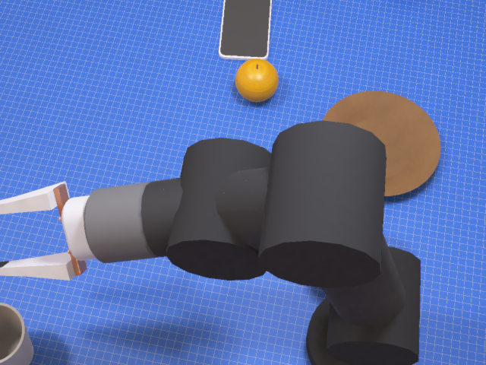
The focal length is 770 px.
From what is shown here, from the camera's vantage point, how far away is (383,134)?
108.0 centimetres

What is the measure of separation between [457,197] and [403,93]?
0.177 m

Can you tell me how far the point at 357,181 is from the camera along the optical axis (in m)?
0.584

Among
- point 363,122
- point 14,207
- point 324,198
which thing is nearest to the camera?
point 324,198

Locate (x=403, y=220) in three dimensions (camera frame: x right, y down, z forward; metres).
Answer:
(0.214, 0.051, 1.023)

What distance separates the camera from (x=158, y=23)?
1.176m

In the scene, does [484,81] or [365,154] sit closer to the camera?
[365,154]

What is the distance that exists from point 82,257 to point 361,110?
0.502 m

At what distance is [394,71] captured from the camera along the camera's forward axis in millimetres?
1135

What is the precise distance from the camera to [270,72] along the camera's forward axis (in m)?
1.071

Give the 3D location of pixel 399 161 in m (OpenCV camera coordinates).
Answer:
(0.216, -0.029, 1.060)

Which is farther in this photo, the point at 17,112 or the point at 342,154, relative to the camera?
the point at 17,112

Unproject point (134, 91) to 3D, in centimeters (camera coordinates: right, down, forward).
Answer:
(-15.8, -13.2, 111.8)

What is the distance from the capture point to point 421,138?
1.068m

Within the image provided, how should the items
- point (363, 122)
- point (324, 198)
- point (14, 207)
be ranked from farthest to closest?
1. point (363, 122)
2. point (14, 207)
3. point (324, 198)

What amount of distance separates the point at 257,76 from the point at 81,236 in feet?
1.371

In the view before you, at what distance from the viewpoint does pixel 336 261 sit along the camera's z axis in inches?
22.98

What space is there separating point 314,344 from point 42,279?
357mm

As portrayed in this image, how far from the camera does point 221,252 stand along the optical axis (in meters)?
0.683

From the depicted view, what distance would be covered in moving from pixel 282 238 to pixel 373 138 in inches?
4.51

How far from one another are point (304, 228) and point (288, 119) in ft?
1.799

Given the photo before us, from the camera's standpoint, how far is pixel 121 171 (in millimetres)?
1057

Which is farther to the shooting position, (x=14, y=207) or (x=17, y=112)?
(x=17, y=112)
